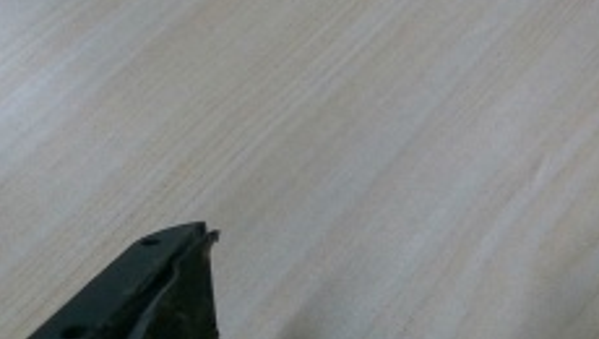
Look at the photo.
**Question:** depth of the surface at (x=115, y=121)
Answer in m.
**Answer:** Estimated at 0.161 m.

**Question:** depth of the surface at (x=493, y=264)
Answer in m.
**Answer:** Estimated at 0.116 m.

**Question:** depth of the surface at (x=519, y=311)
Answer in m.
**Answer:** Estimated at 0.110 m.

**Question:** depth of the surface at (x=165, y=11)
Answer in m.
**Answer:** Estimated at 0.178 m.

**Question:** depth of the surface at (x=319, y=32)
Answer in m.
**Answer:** Estimated at 0.160 m.

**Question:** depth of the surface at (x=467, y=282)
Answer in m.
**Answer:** Estimated at 0.116 m.

